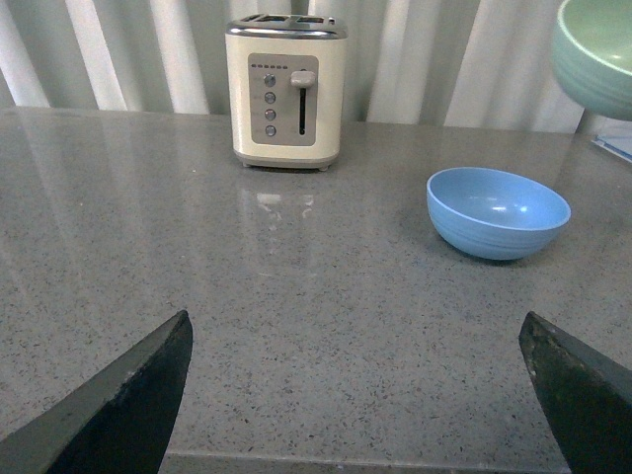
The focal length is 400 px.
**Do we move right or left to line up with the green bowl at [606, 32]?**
Right!

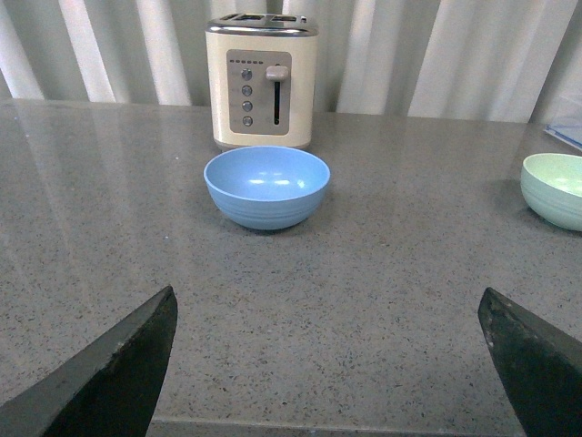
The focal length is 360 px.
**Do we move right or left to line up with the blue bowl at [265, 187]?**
Left!

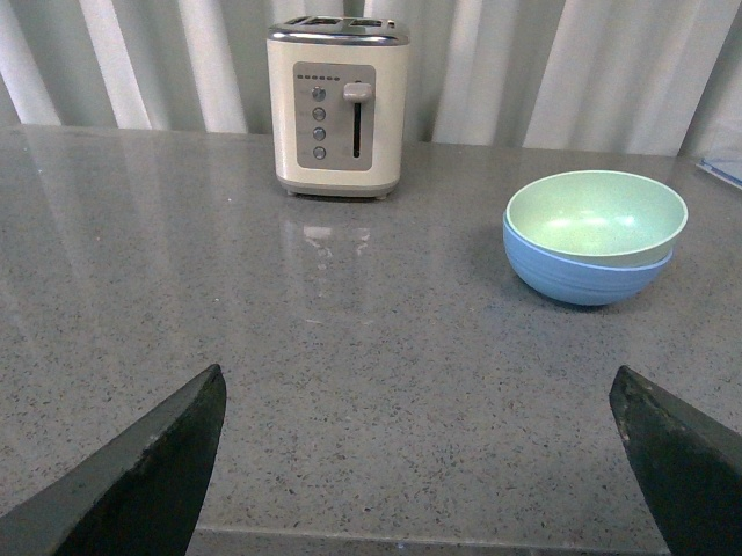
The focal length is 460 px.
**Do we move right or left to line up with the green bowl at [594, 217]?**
Right!

